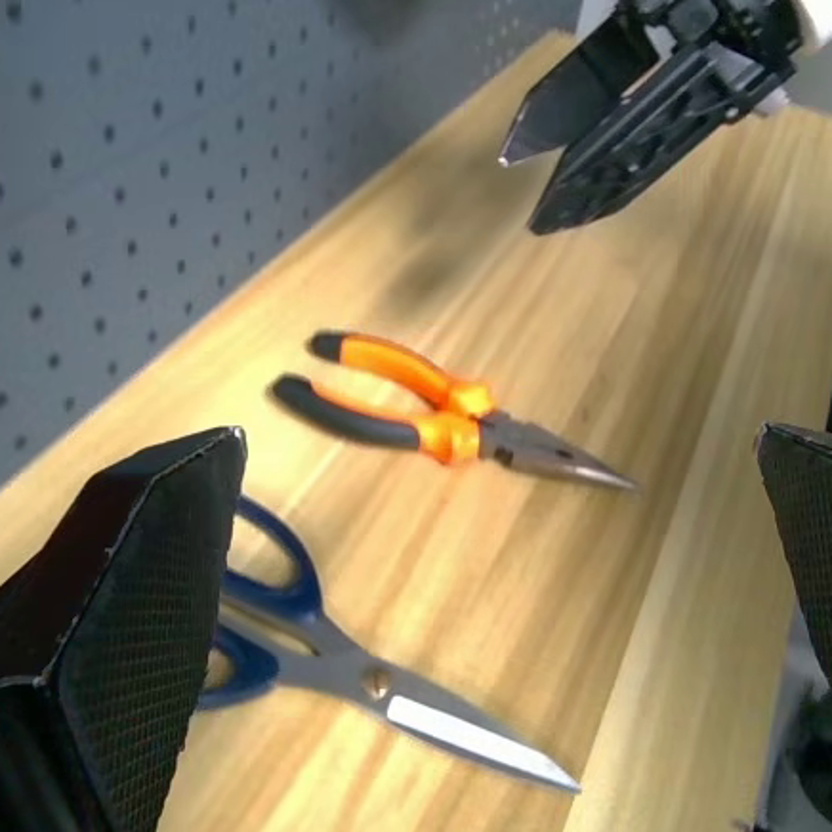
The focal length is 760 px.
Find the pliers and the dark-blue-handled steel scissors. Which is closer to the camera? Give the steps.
Pliers: at (464, 428), depth ~ 31.8 cm
Dark-blue-handled steel scissors: at (342, 668), depth ~ 24.8 cm
Compare the depths: 24.8 < 31.8
Closer: dark-blue-handled steel scissors
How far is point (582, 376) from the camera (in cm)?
36.1
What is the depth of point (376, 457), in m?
0.316
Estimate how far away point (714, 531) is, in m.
0.307
